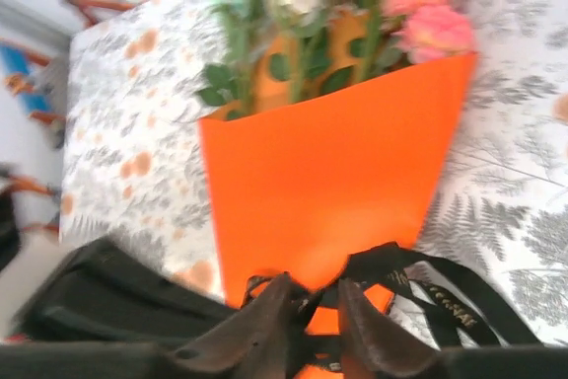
How distant is the flower stem @ (373, 24) from the gripper fingertips? -> around 0.350 m
